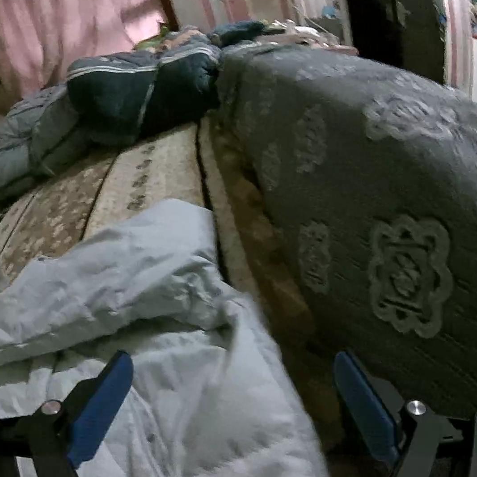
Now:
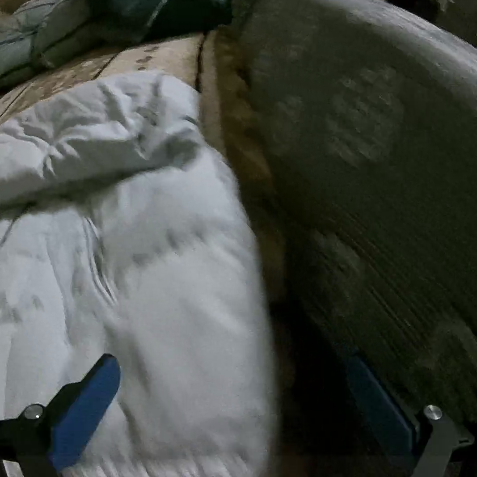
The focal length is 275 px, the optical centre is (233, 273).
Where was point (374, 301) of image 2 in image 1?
hidden
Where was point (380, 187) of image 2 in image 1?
[437, 366]
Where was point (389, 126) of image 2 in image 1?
[446, 299]
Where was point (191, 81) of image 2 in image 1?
[198, 191]
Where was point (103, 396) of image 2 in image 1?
on the gripper
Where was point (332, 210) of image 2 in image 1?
[385, 371]
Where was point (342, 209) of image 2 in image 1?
[396, 375]
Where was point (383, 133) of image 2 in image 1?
[440, 307]
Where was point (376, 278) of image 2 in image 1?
hidden
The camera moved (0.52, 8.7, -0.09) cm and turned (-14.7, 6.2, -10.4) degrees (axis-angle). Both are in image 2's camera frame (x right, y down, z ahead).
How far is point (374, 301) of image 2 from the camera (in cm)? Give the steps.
In image 1: hidden, so can't triangulate
Depth ≈ 15.0 cm
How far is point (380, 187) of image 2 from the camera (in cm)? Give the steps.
In image 1: (437, 366)
Lens distortion: too large to triangulate
Depth ≈ 13.7 cm
